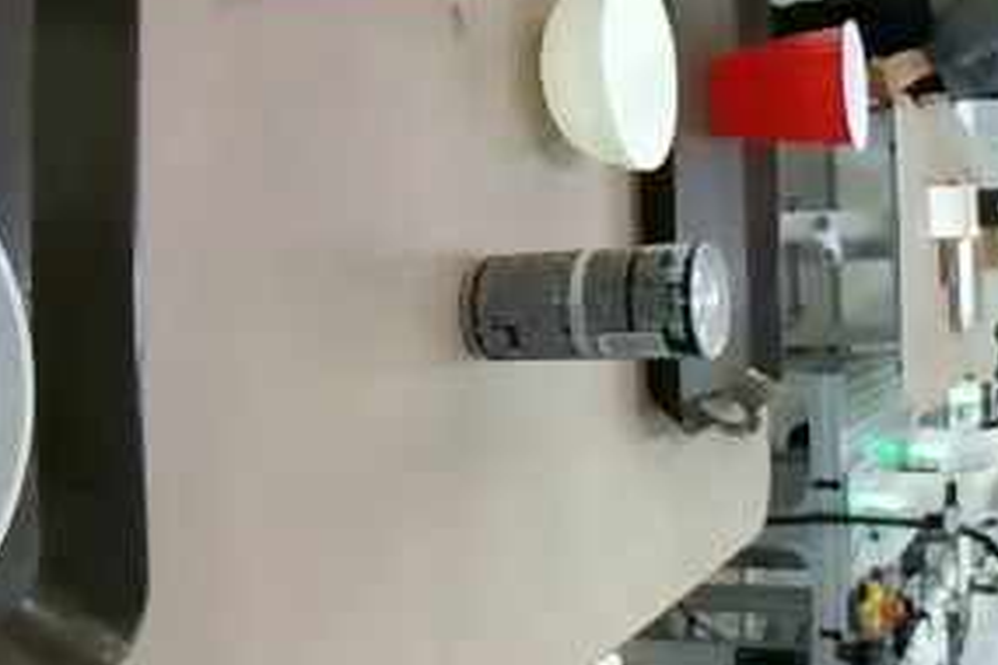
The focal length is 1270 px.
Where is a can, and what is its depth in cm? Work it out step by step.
Position in the image: (607, 302)
Endpoints: (463, 301), (730, 301)
Size in the image = 730 - 463 = 267 px
True size ~ 12.1 cm
Distance from the camera = focal length * true size / size in the image = 1270 * 12.1 / 267 = 57.6 cm
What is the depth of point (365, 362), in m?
0.511
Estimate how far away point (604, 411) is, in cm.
75.3
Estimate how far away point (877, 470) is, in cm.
252.1
